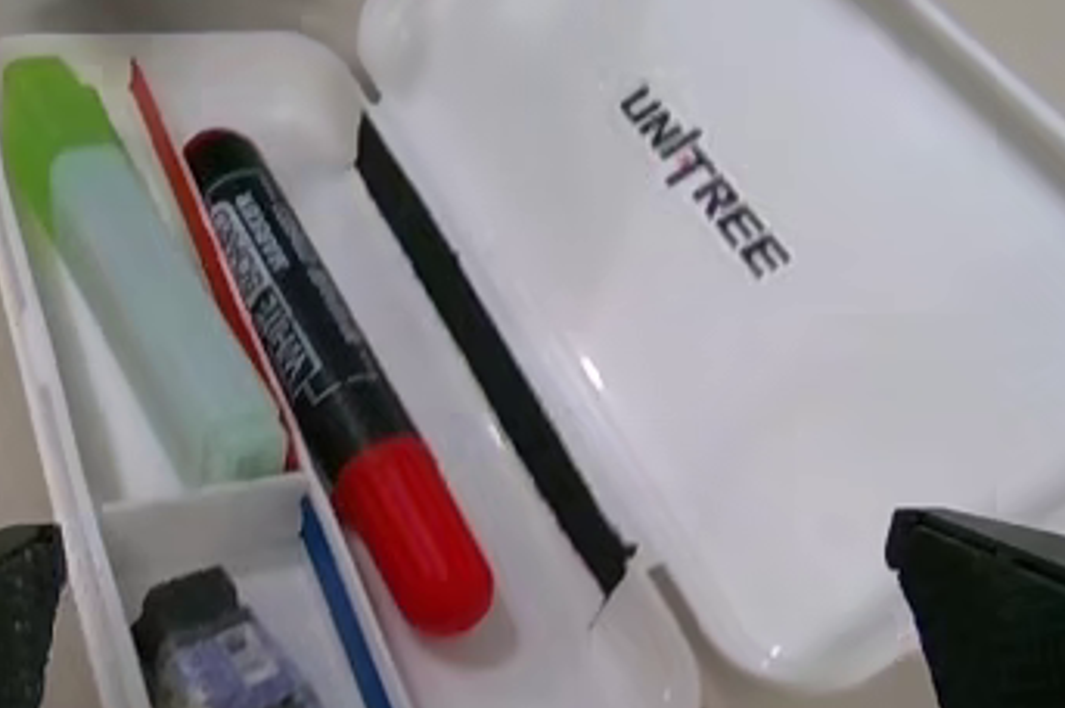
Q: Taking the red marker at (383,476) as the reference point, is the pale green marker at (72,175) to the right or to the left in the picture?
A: left
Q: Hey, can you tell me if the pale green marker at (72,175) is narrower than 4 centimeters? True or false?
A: true
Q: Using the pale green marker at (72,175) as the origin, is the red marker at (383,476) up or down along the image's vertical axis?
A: down
